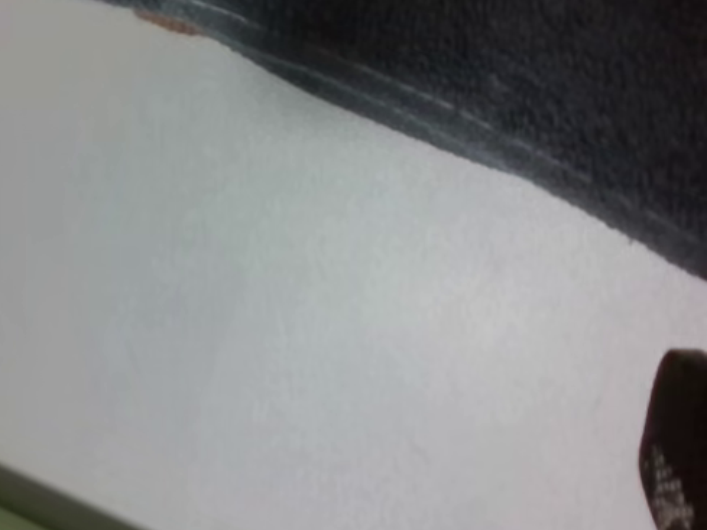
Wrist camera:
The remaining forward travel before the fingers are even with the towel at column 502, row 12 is 21 millimetres.
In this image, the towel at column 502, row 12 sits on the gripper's right.
